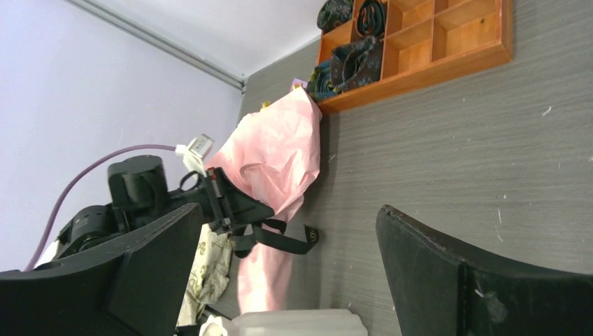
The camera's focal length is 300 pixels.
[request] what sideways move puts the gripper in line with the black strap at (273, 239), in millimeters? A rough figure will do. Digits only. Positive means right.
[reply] -28
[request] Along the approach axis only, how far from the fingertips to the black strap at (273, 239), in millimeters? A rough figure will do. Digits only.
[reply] 146
